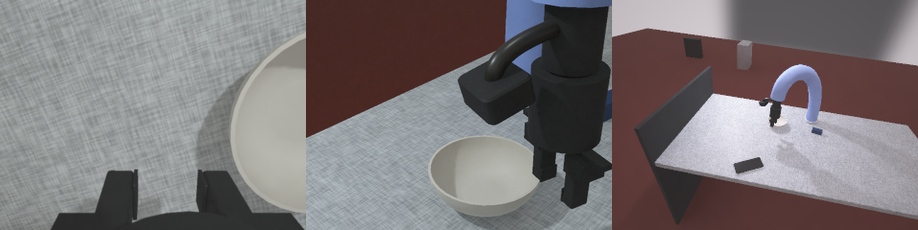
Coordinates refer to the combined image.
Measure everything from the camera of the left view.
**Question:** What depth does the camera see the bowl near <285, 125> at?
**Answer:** About 203 millimeters

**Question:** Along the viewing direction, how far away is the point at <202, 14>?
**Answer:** About 183 millimeters

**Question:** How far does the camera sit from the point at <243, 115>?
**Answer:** About 192 millimeters

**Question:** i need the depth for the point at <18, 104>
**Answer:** About 204 millimeters

